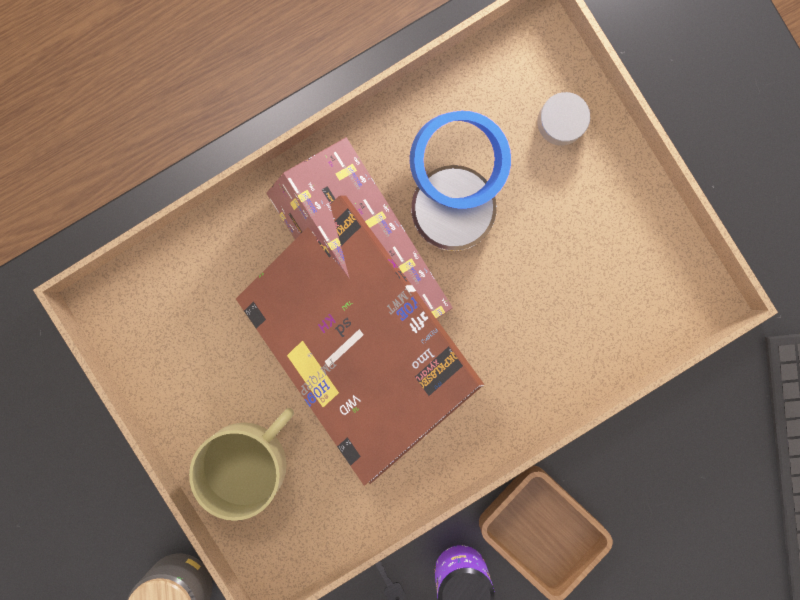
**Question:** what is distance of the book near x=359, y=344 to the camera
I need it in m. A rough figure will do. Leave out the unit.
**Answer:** 1.4

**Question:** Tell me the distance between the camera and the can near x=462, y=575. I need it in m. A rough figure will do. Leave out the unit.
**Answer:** 1.4

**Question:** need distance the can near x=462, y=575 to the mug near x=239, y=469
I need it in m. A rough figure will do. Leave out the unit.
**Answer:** 0.3

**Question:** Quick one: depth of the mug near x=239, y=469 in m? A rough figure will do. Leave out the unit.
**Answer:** 1.5

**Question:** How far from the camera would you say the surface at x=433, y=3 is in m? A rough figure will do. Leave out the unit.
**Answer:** 2.3

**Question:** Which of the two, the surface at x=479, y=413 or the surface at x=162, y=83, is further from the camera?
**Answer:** surface at x=162, y=83

